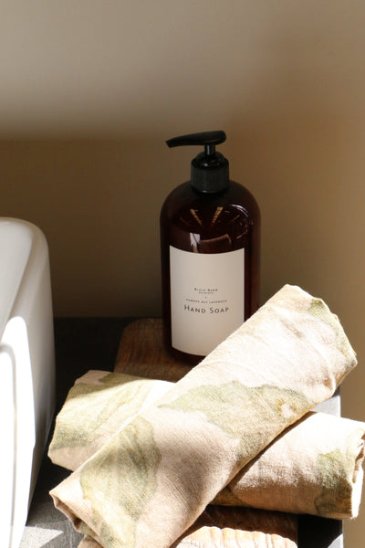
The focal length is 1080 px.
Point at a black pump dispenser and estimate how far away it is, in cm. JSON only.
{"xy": [206, 161], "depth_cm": 84.8}
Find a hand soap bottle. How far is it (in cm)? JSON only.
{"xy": [207, 254], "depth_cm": 85.2}
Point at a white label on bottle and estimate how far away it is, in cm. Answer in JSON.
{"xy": [205, 298], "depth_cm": 87.0}
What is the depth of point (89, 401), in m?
0.812
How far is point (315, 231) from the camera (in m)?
0.985
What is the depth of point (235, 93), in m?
0.929
